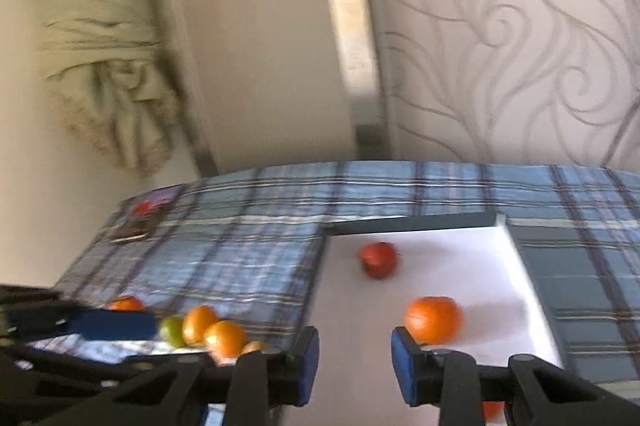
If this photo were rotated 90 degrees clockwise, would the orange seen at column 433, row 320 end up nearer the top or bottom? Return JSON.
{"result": "bottom"}
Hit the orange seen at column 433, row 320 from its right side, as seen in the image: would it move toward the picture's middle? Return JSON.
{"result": "yes"}
